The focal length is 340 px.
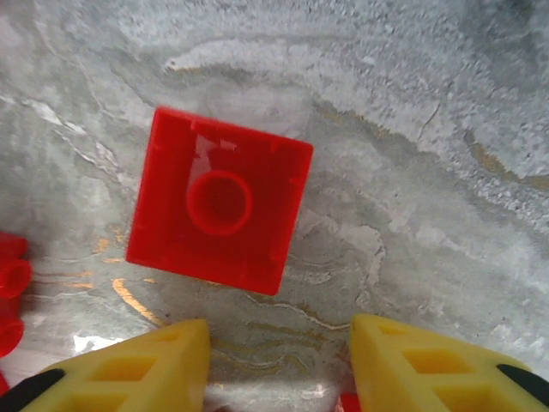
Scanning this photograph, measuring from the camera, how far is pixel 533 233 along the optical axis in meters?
0.09

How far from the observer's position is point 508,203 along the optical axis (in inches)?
3.62

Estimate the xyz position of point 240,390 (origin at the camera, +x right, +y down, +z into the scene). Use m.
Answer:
(-0.010, 0.054, 0.098)

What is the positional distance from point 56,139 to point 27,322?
0.05 meters

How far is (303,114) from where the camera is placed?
3.45 inches

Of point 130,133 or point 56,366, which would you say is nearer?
point 56,366

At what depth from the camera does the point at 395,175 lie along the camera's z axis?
0.296 ft

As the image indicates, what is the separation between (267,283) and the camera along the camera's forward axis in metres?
0.08

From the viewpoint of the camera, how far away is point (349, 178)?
90 mm

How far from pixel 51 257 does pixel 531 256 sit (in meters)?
0.13

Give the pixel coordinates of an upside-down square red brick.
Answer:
(219, 210)

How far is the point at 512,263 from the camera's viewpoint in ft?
0.31

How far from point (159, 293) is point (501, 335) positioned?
10.0 cm

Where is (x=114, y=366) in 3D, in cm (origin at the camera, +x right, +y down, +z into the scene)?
(-3.4, 3.4, 7.0)

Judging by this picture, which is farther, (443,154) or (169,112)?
(443,154)

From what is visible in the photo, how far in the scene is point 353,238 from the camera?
0.303 ft
